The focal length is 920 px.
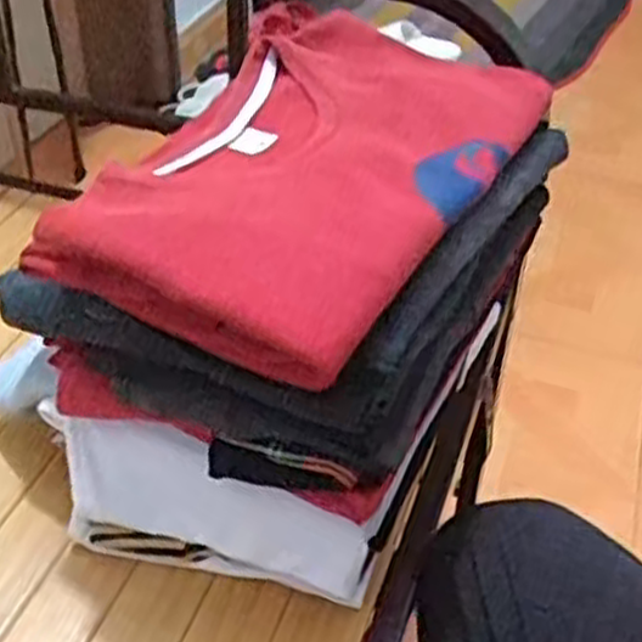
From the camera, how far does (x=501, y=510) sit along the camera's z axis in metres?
0.578

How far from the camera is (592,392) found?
1360 millimetres

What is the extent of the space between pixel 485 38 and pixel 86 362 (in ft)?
1.268

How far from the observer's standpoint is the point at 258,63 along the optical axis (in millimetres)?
645

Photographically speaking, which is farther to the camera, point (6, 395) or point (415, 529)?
point (6, 395)

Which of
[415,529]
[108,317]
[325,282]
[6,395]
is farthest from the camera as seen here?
[6,395]

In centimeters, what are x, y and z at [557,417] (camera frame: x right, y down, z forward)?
(32.4, 13.2, 128.4)

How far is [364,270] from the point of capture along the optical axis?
0.460 meters

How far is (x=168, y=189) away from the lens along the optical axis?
0.508 m

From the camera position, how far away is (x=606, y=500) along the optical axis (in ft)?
3.696

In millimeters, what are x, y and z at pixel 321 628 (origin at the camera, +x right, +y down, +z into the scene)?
(0, 181, 548)

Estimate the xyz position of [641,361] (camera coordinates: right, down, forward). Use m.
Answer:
(0.484, 0.061, 1.422)

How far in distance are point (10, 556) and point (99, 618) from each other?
3.07 inches

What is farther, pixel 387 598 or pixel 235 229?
pixel 387 598

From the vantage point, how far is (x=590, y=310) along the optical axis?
1.486 m

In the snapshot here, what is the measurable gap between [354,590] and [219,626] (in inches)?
3.37

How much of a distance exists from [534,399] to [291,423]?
84.7cm

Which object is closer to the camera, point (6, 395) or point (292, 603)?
point (292, 603)

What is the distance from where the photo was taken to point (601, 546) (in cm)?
54.8

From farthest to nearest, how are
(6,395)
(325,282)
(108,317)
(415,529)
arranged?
(6,395)
(415,529)
(108,317)
(325,282)

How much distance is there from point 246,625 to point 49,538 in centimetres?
14.2

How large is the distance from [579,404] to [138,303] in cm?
99.8

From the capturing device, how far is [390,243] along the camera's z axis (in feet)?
1.555
